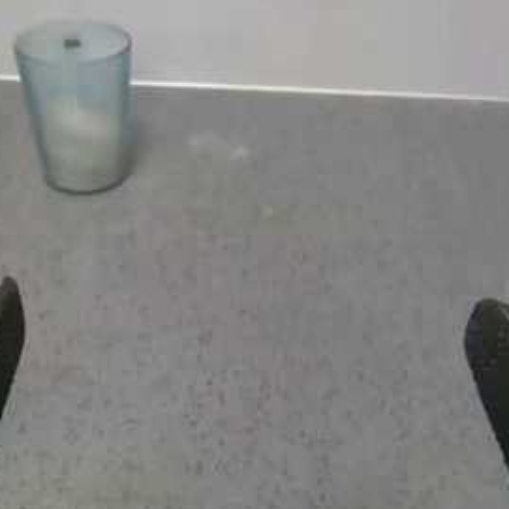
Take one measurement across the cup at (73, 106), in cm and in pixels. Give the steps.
Physical size ≈ 7.6 cm
Edges: (26, 108), (129, 105)
Size in pixels = √((129 - 26)² + (108 - 105)²) = 103 px
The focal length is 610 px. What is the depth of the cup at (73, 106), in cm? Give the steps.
Depth = focal length · physical size / size in pixels = 610 · 7.6 / 103 = 45.0 cm
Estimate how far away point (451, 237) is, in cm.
46.7
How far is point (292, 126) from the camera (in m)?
0.59
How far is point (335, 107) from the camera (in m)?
0.62
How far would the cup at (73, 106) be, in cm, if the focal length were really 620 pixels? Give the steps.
Depth = focal length · physical size / size in pixels = 620 · 7.6 / 103 = 45.7 cm
